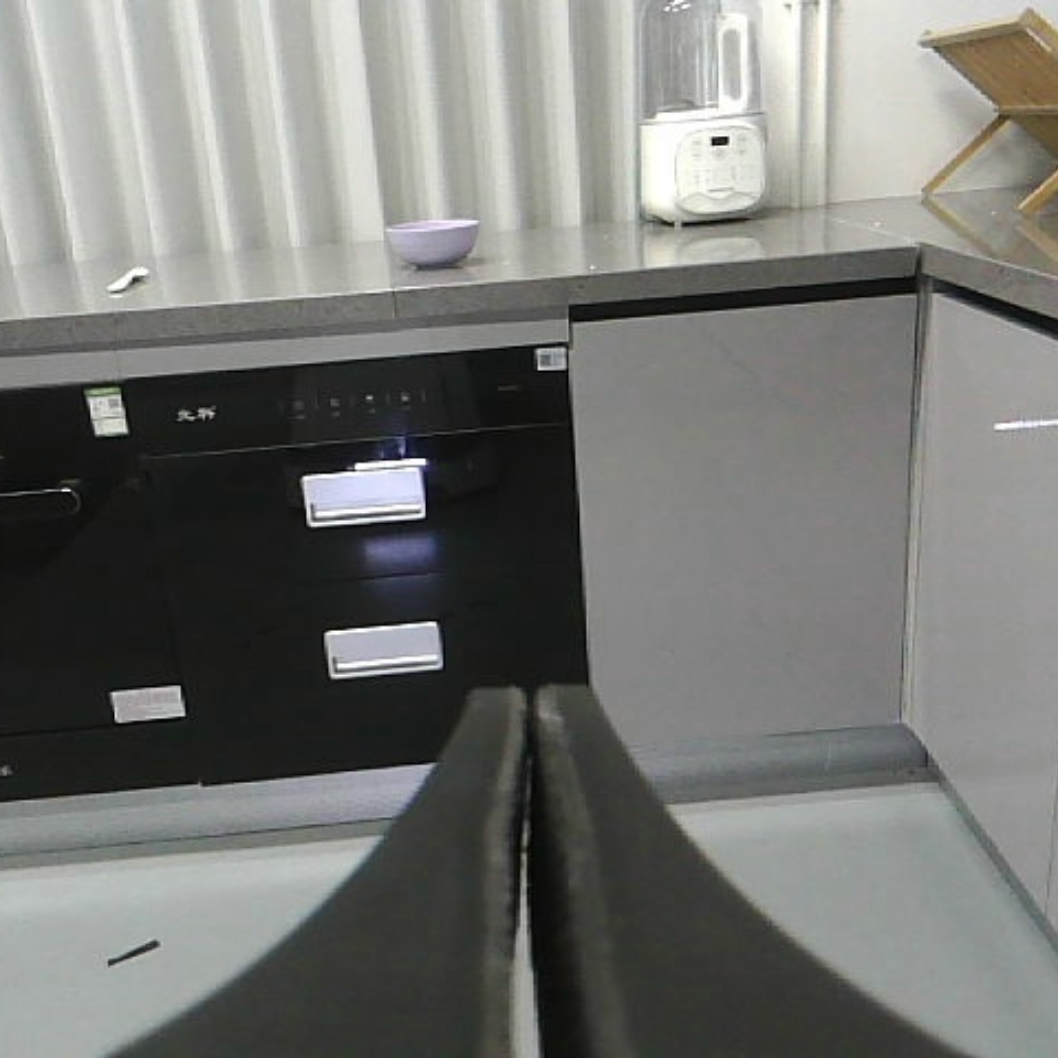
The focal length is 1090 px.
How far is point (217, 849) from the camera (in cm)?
169.3
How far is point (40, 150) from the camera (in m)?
1.999
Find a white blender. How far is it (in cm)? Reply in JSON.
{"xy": [702, 104], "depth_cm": 185.1}
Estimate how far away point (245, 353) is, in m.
1.440
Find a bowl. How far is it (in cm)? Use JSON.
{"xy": [428, 243], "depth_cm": 152.6}
